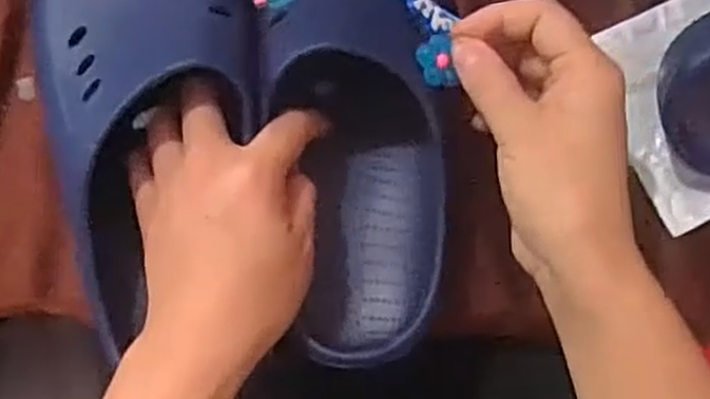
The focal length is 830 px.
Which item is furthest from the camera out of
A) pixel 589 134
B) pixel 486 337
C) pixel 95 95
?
pixel 486 337

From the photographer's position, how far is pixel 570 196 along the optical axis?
0.353m

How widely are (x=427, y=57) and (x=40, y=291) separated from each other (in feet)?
0.777

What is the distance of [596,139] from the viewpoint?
35.6cm

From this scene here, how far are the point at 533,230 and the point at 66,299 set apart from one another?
0.249m

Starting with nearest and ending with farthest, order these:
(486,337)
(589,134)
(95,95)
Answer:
(589,134) < (95,95) < (486,337)

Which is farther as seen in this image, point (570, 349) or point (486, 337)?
point (486, 337)

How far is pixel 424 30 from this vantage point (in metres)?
0.407

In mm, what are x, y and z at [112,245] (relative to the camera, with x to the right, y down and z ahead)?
(-114, 22, 390)

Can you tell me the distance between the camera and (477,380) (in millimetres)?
443

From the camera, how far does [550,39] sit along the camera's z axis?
0.376 meters

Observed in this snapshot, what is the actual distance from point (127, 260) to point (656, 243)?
273mm

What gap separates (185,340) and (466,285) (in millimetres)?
163

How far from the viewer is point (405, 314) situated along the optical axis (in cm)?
39.5

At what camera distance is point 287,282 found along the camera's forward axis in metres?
0.366

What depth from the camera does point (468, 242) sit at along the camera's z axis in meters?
0.445

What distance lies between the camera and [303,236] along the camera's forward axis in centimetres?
37.4

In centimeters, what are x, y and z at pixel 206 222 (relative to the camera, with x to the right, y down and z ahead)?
(-6.6, 1.0, 36.8)

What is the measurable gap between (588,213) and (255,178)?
143mm

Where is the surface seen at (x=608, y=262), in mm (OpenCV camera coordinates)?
(106, 26, 351)

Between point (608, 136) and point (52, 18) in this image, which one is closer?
point (608, 136)

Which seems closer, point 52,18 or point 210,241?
point 210,241

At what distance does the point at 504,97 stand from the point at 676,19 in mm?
146
